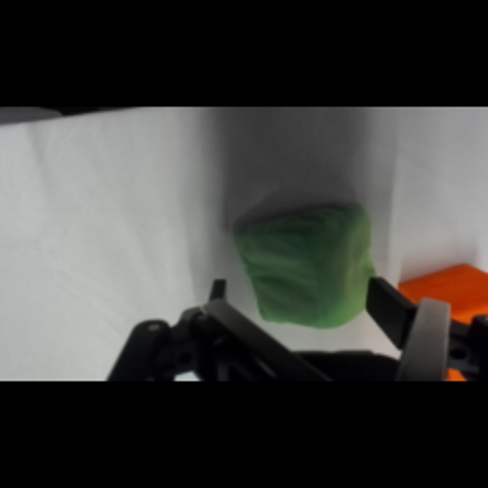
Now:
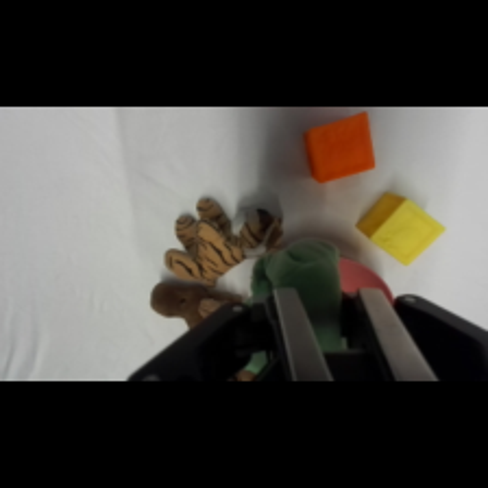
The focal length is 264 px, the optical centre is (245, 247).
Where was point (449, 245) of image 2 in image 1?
out of view
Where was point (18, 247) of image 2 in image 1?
out of view
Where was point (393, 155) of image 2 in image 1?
out of view
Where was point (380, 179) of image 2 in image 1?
out of view
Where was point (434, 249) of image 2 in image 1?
out of view
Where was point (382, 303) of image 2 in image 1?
on the gripper
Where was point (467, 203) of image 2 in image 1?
out of view
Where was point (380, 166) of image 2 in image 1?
out of view
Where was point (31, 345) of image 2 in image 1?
out of view
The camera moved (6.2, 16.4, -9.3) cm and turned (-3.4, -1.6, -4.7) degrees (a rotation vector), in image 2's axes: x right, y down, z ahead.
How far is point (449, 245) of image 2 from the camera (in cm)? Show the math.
Match in image 1: out of view, so can't triangulate
Depth ≈ 33.6 cm
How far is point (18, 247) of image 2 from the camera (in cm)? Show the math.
Match in image 1: out of view, so can't triangulate
Depth ≈ 38.4 cm
